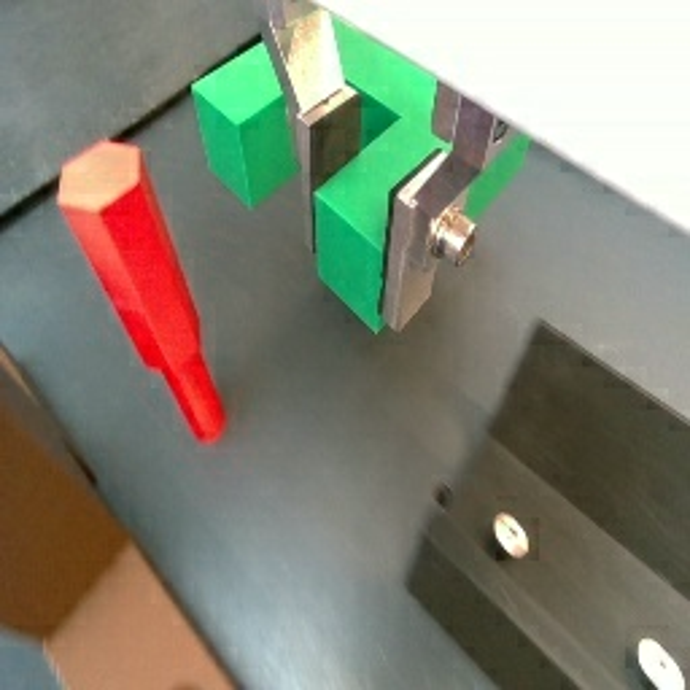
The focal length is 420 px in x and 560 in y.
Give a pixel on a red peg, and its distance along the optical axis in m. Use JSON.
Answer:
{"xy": [141, 270], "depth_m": 0.117}

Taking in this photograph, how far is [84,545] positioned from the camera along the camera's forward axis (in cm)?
12.0

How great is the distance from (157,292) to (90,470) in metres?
0.092

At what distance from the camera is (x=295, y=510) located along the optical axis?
0.555ft

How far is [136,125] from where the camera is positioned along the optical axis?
0.297m

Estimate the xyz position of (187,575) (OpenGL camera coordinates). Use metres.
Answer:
(-0.057, -0.065, -0.159)

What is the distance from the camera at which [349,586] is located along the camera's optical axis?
15.6 centimetres

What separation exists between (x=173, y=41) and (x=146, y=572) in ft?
0.928

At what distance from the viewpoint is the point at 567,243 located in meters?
0.231

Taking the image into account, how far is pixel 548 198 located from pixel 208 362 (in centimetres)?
20.6

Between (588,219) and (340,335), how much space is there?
0.154 metres

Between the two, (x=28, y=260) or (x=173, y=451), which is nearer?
(x=173, y=451)

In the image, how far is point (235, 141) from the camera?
17.3 centimetres

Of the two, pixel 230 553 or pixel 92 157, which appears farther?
pixel 230 553

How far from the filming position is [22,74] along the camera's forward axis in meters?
0.251

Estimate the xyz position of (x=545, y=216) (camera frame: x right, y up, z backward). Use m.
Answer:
(0.120, 0.057, -0.242)

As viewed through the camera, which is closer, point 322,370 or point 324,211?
point 324,211

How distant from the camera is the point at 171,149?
0.283 metres
